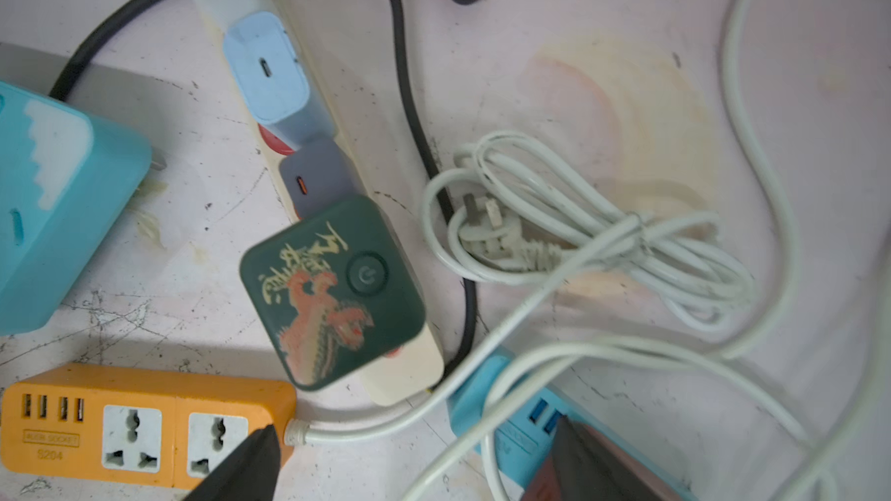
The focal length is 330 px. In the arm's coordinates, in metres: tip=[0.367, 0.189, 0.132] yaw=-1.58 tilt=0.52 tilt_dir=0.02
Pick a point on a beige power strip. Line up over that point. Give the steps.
Beige power strip: pixel (403, 373)
Going straight down, the gripper lands at: (418, 363)
Error right in the picture ≈ -0.008 m
Error up in the picture ≈ -0.005 m
Picture right, in the arm's axes = (cos(yaw), sin(yaw)) = (cos(-1.58), sin(-1.58)) = (-0.009, -1.000)
Picture up, in the arm's axes = (-sin(yaw), cos(yaw)) = (1.000, -0.009)
Move = error right · picture right + error up · picture up = -0.008 · (-0.009, -1.000) + (-0.005) · (1.000, -0.009) = (-0.005, 0.008) m
Target = tip + move = (0.367, 0.189) + (-0.005, 0.008) = (0.362, 0.197) m
Length of the move = √((-0.005)² + 0.008²) = 0.009 m
Already lined up (within 0.02 m)? 0.009 < 0.02, so yes
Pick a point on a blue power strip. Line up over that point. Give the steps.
Blue power strip: pixel (524, 435)
Going straight down, the gripper lands at: (418, 363)
Error right in the picture ≈ 0.057 m
Error up in the picture ≈ -0.034 m
Picture right, in the arm's axes = (cos(yaw), sin(yaw)) = (cos(-1.58), sin(-1.58)) = (-0.009, -1.000)
Picture up, in the arm's axes = (-sin(yaw), cos(yaw)) = (1.000, -0.009)
Move = error right · picture right + error up · picture up = 0.057 · (-0.009, -1.000) + (-0.034) · (1.000, -0.009) = (-0.035, -0.057) m
Target = tip + move = (0.367, 0.189) + (-0.035, -0.057) = (0.332, 0.132) m
Length of the move = √((-0.035)² + (-0.057)²) = 0.067 m
Already lined up (within 0.02 m)? 0.067 ≥ 0.02, so no
